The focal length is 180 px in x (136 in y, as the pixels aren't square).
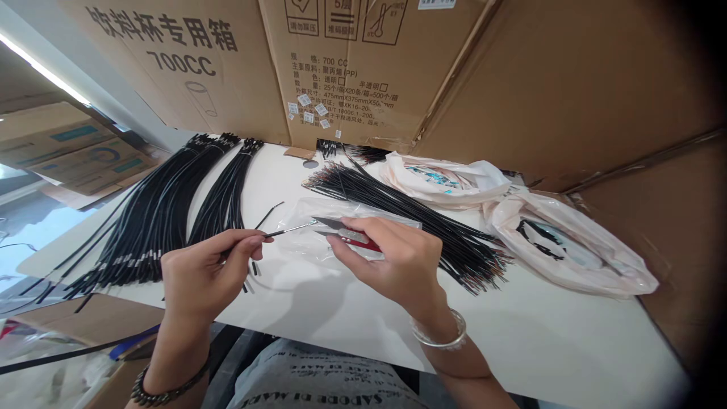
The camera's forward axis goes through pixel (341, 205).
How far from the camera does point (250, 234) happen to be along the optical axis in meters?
0.171

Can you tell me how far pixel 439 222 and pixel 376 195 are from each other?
0.172 m

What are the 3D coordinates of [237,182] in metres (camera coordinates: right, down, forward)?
(-0.280, -0.081, 0.487)

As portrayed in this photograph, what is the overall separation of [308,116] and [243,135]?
0.898 feet

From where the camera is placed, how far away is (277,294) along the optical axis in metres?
0.338

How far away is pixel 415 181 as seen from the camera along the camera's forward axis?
1.461 feet

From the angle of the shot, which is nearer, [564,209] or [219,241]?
[219,241]

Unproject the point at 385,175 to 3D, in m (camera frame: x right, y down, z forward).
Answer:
(0.130, -0.114, 0.529)

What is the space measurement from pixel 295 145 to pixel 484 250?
64.1 cm

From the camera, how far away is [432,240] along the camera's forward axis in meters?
0.157

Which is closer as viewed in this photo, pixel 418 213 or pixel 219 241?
pixel 219 241

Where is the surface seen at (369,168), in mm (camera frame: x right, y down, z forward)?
(92, -153, 574)

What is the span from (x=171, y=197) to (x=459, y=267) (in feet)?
2.224

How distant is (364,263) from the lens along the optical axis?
15.9 centimetres

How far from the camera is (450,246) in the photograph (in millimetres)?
391

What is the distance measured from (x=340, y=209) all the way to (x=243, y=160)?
1.279 ft

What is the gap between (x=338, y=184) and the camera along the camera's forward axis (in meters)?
0.500

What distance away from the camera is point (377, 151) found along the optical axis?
599 millimetres

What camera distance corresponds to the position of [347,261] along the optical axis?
0.526 ft

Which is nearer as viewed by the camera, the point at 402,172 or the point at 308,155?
the point at 402,172

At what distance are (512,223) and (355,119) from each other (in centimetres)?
51.8
